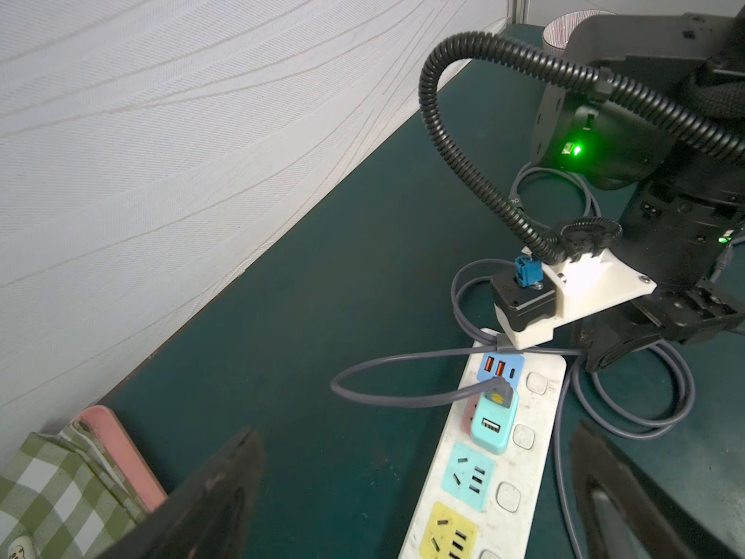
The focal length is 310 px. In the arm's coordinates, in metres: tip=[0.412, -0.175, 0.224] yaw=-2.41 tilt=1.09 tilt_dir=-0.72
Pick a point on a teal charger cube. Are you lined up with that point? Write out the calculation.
Teal charger cube: at (492, 420)
Where the gripper would land if lowered vertically: (455, 479)
Error right in the image ≈ 0.034 m
Error up in the image ≈ 0.034 m
Image right, in the arm's axes = (cos(yaw), sin(yaw)) = (cos(-2.41), sin(-2.41)) = (-0.744, -0.668)
Image up, in the arm's axes = (-sin(yaw), cos(yaw)) = (0.668, -0.744)
Move = error right × image right + error up × image up = 0.034 × (-0.744, -0.668) + 0.034 × (0.668, -0.744) = (-0.003, -0.048) m
New position = tip + move = (0.412, -0.175) + (-0.003, -0.048) = (0.409, -0.223) m
Length of the move = √((-0.003)² + (-0.048)²) = 0.048 m
Lined up (within 0.02 m)? 0.048 ≥ 0.02, so no
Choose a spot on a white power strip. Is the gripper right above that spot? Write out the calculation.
White power strip: at (502, 522)
Where the gripper would land if lowered vertically: (455, 479)
Error right in the image ≈ 0.030 m
Error up in the image ≈ -0.025 m
Image right, in the arm's axes = (cos(yaw), sin(yaw)) = (cos(-2.41), sin(-2.41)) = (-0.744, -0.668)
Image up, in the arm's axes = (-sin(yaw), cos(yaw)) = (0.668, -0.744)
Move = error right × image right + error up × image up = 0.030 × (-0.744, -0.668) + (-0.025) × (0.668, -0.744) = (-0.039, -0.001) m
New position = tip + move = (0.412, -0.175) + (-0.039, -0.001) = (0.373, -0.176) m
Length of the move = √((-0.039)² + (-0.001)²) = 0.039 m
Lined up (within 0.02 m)? 0.039 ≥ 0.02, so no
